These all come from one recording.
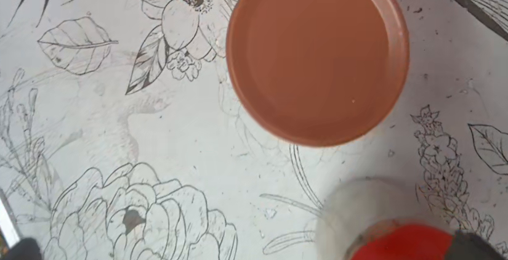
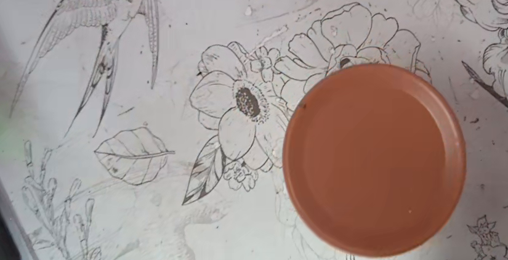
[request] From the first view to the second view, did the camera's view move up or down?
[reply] Up
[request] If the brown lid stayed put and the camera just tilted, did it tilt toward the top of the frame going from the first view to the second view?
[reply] Yes
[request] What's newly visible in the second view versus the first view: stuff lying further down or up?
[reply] Up
